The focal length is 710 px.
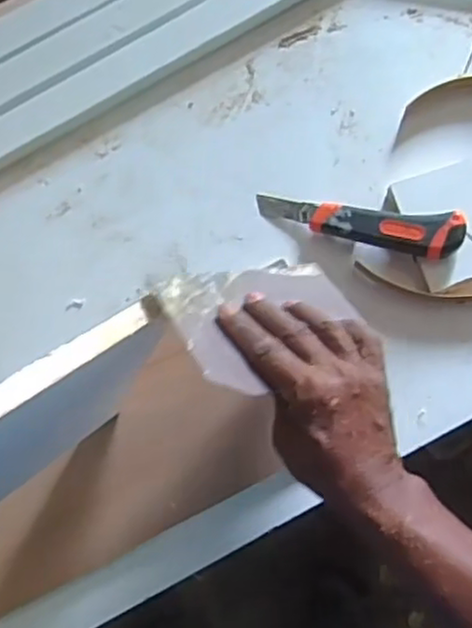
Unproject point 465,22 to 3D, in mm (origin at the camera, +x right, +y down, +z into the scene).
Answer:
(229, -288, 713)

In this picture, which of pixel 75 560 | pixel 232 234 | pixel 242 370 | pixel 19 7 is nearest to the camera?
pixel 242 370

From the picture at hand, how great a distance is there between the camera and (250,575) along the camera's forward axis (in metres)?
1.323

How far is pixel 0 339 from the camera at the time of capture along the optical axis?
671 millimetres

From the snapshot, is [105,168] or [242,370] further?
[105,168]

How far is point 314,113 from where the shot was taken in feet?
2.304

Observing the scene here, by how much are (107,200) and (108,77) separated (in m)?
0.125

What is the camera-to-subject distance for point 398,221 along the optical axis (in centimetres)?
63.4

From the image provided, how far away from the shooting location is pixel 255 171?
69.2 centimetres

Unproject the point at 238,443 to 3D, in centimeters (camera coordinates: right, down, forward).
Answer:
(0.2, 11.2, 60.0)

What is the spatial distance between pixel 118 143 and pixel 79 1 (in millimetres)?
155

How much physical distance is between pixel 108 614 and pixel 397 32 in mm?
614

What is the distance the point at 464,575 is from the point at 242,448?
0.788 feet

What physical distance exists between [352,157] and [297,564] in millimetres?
737

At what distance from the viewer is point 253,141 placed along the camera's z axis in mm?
701

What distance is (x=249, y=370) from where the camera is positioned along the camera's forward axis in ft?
1.557

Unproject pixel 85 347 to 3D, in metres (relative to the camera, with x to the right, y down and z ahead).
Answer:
(-0.097, 0.022, 0.459)

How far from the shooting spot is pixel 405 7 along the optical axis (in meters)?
0.723

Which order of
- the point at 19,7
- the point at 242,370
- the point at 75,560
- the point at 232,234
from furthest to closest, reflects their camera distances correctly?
the point at 19,7 → the point at 232,234 → the point at 75,560 → the point at 242,370

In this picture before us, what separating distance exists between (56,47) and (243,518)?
0.491m

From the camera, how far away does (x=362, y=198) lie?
672mm

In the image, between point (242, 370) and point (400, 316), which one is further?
point (400, 316)

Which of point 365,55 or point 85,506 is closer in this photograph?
point 85,506
